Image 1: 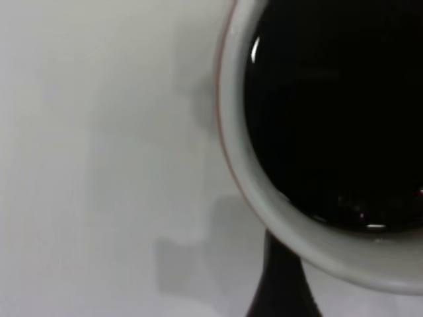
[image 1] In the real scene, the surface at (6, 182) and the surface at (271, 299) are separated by 16.3 cm, point to point.
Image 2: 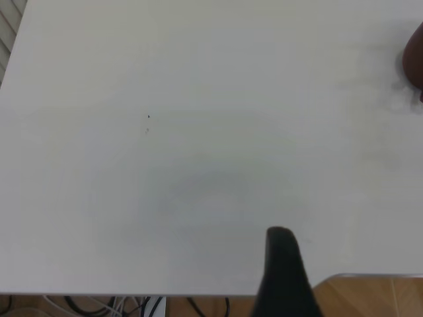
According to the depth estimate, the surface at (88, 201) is 50.7 cm from the camera.
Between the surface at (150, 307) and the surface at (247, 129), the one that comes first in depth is the surface at (247, 129).
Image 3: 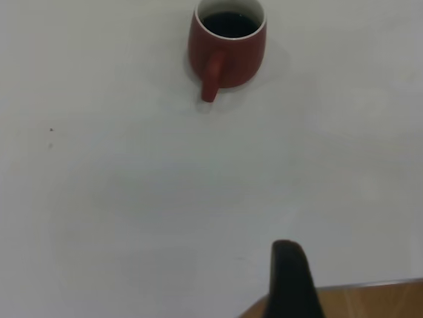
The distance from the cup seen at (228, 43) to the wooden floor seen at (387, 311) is 121.5 cm.
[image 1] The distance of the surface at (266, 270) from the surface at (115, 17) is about 13.3 cm.
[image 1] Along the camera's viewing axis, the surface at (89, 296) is 20.4 cm out.
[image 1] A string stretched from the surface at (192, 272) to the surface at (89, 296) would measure 5.5 cm.
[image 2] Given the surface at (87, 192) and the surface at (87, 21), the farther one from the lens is the surface at (87, 21).
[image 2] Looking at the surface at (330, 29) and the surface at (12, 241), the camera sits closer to the surface at (12, 241).
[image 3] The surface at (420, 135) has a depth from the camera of 54.8 cm.
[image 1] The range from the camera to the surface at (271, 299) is 8.7 cm.
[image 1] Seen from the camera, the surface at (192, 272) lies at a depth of 19.4 cm.
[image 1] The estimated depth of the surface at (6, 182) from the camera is 20.1 cm.
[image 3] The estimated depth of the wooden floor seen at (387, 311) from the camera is 141.1 cm.
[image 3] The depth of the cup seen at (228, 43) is 49.8 cm.
